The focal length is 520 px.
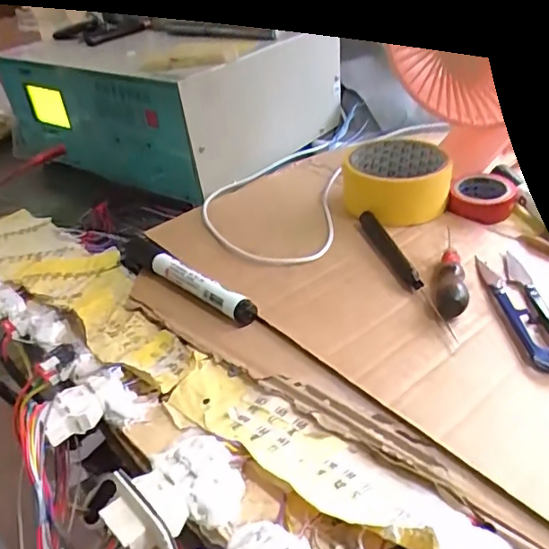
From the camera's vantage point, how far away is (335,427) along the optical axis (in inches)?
10.45

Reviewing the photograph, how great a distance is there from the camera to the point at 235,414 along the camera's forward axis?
0.931 feet

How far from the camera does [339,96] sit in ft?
2.099

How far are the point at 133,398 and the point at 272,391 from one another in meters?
0.082

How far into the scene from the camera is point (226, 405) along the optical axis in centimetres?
29.1

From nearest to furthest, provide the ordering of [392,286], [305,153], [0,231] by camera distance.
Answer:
[392,286] < [0,231] < [305,153]

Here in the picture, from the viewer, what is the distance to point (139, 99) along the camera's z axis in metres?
0.464

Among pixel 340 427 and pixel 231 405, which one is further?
pixel 231 405

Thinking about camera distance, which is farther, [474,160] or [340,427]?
[474,160]

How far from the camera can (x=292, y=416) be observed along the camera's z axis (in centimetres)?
27.5

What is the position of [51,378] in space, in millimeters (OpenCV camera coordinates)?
(-137, 64, 319)

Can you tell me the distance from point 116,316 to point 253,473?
6.40 inches

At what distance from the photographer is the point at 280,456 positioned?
256 mm

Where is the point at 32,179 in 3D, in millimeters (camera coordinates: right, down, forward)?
(-287, -112, 616)

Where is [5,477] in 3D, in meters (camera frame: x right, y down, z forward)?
(-0.646, 0.488, 1.248)

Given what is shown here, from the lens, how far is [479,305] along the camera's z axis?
33.3 centimetres

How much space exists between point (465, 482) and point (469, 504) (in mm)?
11

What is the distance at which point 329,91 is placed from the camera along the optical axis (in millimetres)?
612

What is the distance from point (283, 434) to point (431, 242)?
0.205 metres

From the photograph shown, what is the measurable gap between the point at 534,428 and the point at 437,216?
0.215m

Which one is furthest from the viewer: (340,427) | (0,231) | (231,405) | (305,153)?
(305,153)

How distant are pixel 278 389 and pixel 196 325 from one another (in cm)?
7.6

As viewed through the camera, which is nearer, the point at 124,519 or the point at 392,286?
the point at 124,519
